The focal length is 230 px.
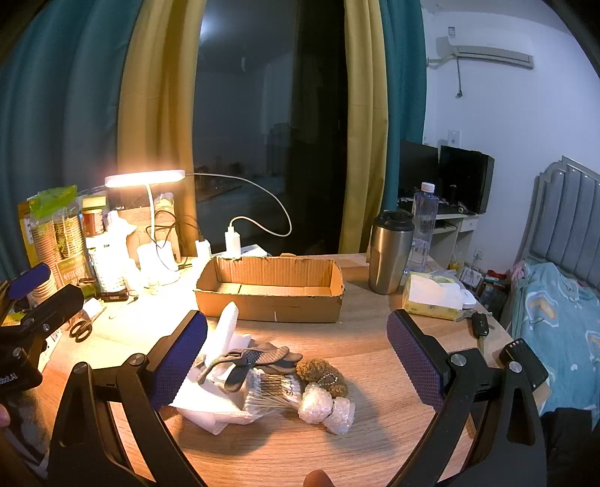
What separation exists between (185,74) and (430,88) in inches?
79.05

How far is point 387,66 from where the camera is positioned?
80.4 cm

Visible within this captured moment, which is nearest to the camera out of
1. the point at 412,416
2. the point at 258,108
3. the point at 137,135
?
the point at 412,416

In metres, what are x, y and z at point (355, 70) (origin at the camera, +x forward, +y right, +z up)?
(0.766, 0.257, 0.758)

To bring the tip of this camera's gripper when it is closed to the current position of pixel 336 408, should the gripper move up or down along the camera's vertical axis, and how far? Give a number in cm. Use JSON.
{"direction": "down", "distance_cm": 14.5}

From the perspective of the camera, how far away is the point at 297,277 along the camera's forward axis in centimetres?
48.8

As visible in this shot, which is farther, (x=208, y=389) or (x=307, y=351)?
(x=307, y=351)

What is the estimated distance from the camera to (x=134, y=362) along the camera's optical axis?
0.201ft

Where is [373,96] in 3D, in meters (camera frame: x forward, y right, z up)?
(0.823, 0.340, 0.657)

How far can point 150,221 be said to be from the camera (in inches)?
19.41

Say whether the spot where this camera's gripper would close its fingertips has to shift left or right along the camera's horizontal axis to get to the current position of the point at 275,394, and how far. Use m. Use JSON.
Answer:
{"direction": "left", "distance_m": 0.026}

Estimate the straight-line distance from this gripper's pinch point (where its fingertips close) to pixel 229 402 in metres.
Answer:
0.20

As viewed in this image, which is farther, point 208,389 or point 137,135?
point 137,135

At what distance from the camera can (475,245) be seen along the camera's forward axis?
5.148 feet

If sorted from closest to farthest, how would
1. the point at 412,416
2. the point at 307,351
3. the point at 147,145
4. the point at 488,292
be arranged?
the point at 412,416 → the point at 307,351 → the point at 147,145 → the point at 488,292

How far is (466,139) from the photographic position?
1.39 m

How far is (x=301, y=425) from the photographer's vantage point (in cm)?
22.0

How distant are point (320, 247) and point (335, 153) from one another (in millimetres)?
491

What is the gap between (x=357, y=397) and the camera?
10.04 inches

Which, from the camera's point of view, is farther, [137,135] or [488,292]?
[488,292]

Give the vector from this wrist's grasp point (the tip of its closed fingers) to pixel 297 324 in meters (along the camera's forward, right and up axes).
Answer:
(0.268, 0.002, -0.105)

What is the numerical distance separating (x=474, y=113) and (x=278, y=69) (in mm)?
1658

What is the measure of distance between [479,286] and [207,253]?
6.860 ft

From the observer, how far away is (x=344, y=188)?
3.537 ft

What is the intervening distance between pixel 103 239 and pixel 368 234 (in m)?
1.06

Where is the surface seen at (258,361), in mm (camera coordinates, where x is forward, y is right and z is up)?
(286, -52, -159)

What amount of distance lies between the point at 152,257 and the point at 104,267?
0.13m
